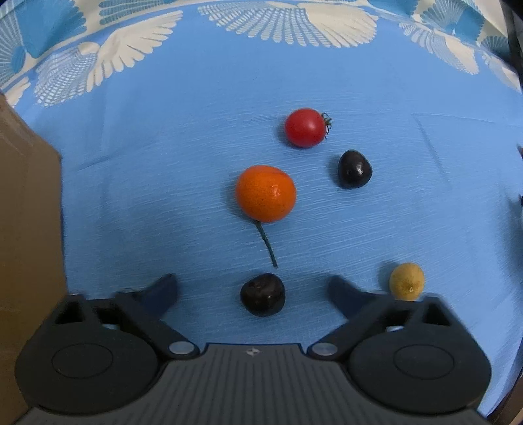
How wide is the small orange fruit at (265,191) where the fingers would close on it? 3.7 centimetres.
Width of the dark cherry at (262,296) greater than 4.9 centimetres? No.
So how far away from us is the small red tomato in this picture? 16.7 centimetres.
